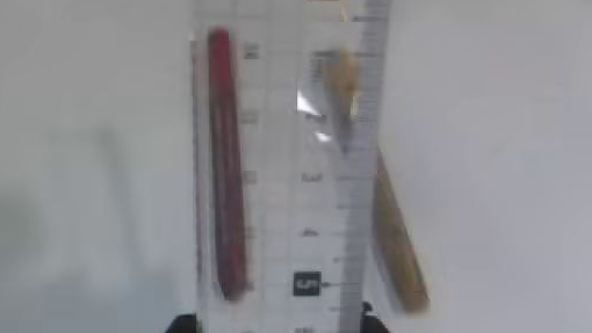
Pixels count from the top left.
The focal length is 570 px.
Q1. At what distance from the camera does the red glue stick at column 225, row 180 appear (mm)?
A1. 104 mm.

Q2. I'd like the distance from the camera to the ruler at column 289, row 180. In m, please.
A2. 0.102 m.

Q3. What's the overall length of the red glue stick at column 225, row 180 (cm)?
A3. 5.1 cm.

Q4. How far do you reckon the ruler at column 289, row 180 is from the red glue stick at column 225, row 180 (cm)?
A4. 1.2 cm.

